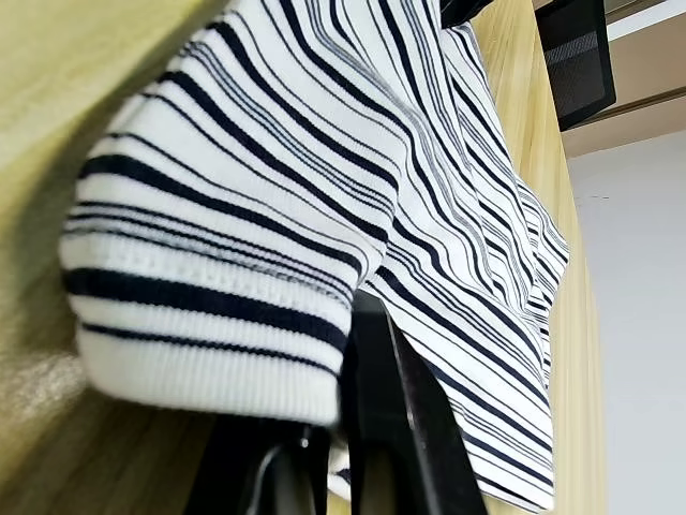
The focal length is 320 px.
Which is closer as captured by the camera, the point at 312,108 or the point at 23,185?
the point at 23,185

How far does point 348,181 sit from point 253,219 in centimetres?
3.3

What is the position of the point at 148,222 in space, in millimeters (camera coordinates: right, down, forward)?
(-34, -10, 58)

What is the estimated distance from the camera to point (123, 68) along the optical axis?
0.07m

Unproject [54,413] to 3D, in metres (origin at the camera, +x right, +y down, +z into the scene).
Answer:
(-0.055, 0.026, 0.061)

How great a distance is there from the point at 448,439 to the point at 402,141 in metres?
0.09

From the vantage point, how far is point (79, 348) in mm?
58

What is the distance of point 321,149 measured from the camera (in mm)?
83

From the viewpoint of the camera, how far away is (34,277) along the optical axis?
0.06 m

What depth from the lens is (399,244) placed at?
0.12 meters

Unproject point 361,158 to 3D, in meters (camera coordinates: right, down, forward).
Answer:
(0.006, -0.034, 0.092)

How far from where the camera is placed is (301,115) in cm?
8.0

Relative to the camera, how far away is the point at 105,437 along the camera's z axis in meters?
0.07

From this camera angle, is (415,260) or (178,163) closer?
(178,163)

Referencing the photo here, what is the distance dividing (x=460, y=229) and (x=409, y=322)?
2.31 inches

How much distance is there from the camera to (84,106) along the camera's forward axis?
6.4cm

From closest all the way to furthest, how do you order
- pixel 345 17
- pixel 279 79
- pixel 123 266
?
pixel 123 266 < pixel 279 79 < pixel 345 17

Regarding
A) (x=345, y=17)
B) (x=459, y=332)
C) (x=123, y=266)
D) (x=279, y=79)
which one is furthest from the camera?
(x=459, y=332)

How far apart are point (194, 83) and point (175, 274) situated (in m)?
0.04

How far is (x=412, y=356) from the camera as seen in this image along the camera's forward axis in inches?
2.53

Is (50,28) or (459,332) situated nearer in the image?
(50,28)

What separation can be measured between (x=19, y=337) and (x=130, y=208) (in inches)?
1.15

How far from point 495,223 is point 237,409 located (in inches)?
7.11
